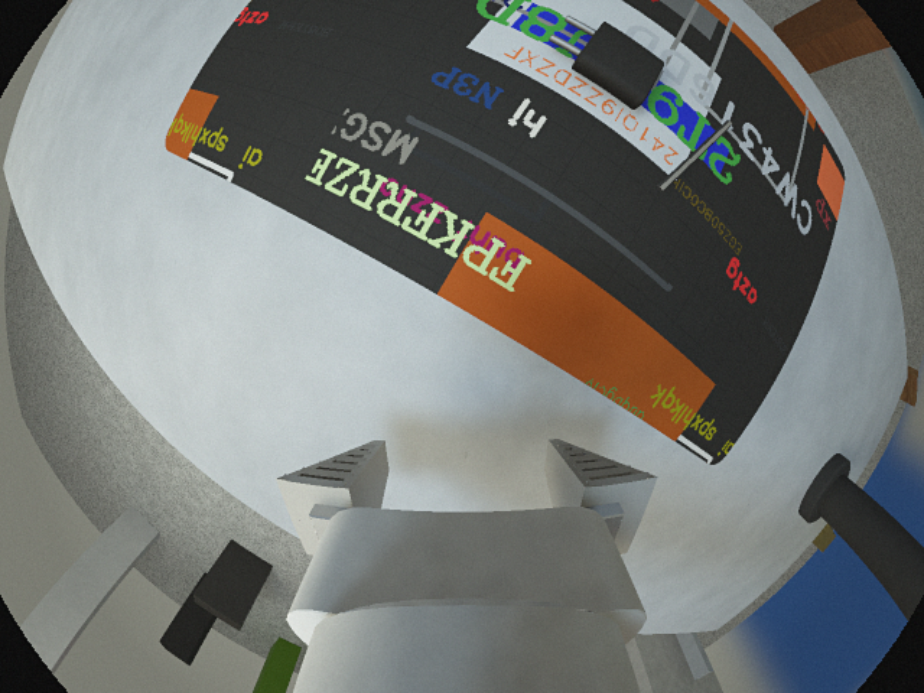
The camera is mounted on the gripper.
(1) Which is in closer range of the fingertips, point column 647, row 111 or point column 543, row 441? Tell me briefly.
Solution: The nearer one: point column 543, row 441.
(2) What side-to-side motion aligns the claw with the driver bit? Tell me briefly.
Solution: Approximately 0.117 m right.
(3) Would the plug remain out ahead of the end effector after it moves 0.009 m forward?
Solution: Yes
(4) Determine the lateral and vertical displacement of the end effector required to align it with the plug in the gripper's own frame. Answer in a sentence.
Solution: The offset is 0.068 m right and 0.177 m up.
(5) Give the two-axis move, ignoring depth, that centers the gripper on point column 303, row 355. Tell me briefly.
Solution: Just 0.084 m left and 0.032 m up.
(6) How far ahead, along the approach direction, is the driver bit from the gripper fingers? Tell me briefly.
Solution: Still 0.030 m.
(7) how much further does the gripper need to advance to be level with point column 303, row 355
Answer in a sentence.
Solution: That'd be 0.037 m.
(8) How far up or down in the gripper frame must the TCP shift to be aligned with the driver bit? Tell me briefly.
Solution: Roughly 0.140 m up.
